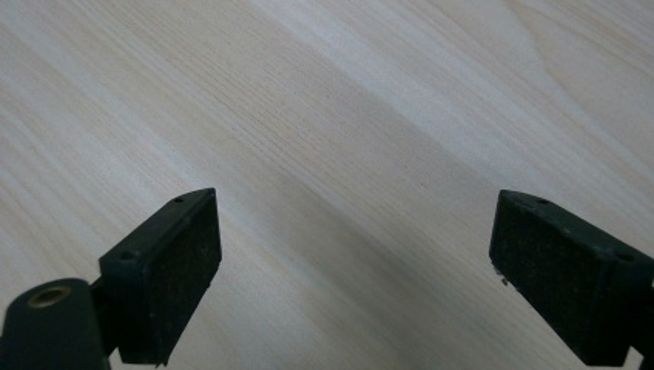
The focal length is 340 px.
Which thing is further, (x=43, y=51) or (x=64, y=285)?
(x=43, y=51)

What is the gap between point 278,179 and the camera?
0.467 ft

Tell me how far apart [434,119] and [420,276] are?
0.213 ft

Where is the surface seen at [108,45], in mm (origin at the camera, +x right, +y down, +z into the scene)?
(-102, -65, 156)

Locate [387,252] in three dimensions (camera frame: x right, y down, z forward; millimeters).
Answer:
(25, 27, 136)

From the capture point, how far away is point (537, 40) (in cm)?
14.0

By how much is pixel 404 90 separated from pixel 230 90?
0.249ft

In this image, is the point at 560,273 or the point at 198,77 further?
the point at 198,77

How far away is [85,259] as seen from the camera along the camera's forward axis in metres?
0.146

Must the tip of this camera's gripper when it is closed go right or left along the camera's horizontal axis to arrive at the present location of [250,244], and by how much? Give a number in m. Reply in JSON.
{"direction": "left", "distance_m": 0.041}

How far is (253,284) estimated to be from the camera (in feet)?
0.455

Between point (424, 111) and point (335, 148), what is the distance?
41 millimetres

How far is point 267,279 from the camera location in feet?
0.454

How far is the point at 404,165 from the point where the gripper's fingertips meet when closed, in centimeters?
3.8

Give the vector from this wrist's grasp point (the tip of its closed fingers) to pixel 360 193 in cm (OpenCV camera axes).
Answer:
(0.5, -0.3, 2.7)

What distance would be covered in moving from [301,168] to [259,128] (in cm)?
2.6

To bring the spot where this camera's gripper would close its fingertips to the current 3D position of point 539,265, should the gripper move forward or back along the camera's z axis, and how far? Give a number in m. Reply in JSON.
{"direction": "back", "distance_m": 0.035}

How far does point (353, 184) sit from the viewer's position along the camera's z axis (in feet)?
0.458

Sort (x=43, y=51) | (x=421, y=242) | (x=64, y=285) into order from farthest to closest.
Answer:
(x=43, y=51) → (x=421, y=242) → (x=64, y=285)

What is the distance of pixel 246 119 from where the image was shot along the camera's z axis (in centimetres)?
14.6

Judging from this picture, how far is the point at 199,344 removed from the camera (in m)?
0.138

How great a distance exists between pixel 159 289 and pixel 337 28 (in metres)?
0.127

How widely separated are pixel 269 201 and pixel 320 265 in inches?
1.35

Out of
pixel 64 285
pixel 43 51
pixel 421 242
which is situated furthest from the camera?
pixel 43 51

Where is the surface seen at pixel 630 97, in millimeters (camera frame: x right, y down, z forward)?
(123, -35, 135)

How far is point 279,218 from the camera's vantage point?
14.1 centimetres

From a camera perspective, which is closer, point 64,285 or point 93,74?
point 64,285
